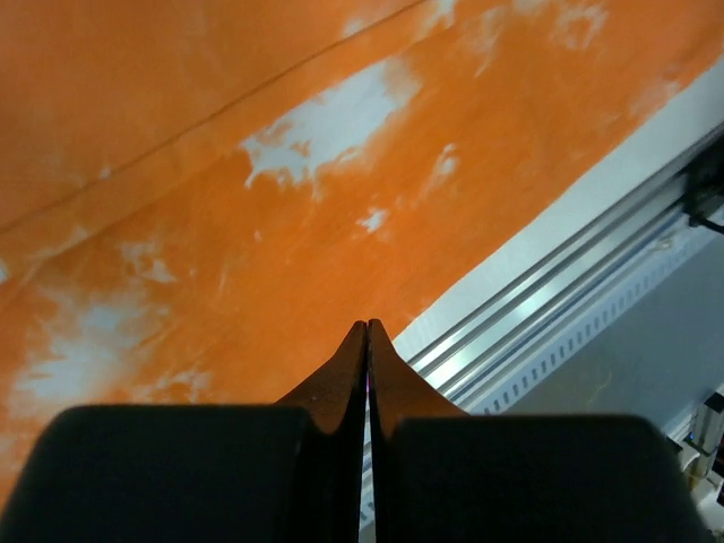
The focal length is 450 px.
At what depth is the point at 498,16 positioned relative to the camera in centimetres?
21.4

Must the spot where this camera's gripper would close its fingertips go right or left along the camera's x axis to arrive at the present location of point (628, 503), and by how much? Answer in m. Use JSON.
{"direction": "right", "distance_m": 0.019}

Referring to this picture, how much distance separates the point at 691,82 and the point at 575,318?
19.5 cm

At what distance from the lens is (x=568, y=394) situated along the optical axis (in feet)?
1.45

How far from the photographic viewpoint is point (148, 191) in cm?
17.1

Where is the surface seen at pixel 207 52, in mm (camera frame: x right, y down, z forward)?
(-58, -79, 158)

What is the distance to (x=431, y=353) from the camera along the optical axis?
311mm

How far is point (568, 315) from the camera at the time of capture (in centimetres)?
37.6

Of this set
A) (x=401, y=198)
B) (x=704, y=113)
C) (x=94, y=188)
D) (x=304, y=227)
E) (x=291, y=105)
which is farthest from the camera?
(x=704, y=113)

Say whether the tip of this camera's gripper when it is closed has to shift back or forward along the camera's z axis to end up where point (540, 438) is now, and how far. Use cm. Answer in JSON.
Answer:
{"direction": "back", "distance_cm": 11.7}

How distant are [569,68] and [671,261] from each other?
271 millimetres

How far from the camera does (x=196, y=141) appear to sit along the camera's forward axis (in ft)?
0.56

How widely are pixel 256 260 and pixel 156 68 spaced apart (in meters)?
0.09

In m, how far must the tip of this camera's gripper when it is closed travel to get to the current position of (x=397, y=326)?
0.13

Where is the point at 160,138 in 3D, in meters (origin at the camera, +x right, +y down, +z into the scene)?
(-0.077, -0.050, 0.164)

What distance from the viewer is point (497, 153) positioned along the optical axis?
0.25m

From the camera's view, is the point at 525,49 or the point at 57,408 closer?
the point at 57,408

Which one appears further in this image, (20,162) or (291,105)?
(291,105)

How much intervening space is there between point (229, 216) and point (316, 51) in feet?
0.26

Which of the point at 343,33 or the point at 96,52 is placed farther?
the point at 343,33

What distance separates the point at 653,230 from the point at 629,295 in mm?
67

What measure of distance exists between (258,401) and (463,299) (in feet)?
0.48

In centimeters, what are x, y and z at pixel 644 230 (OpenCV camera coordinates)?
(23.6, -3.7, 37.6)

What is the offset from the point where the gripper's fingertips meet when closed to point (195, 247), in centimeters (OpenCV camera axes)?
(-7.4, -3.0, 4.3)

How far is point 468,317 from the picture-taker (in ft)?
1.03

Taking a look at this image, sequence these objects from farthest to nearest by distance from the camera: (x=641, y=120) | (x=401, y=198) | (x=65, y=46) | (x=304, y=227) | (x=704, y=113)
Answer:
(x=704, y=113)
(x=641, y=120)
(x=401, y=198)
(x=304, y=227)
(x=65, y=46)

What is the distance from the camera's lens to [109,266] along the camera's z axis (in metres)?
0.18
